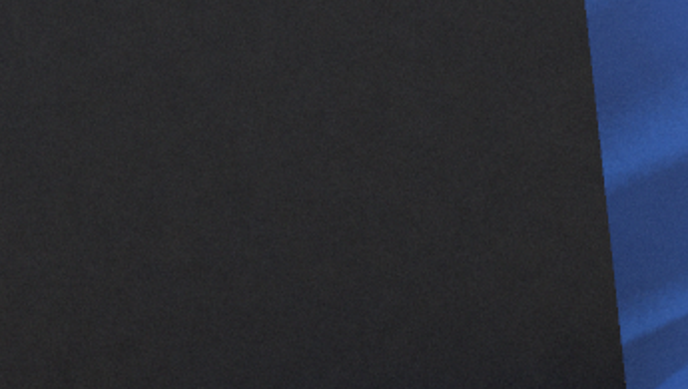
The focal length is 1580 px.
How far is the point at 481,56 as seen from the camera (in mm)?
385

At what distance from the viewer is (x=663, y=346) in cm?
49.4

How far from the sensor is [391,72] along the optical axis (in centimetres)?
38.5

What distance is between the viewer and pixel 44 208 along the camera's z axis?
1.308 ft

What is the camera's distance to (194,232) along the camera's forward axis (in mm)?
410

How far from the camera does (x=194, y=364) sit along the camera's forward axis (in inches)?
17.34

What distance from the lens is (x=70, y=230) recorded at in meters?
0.404
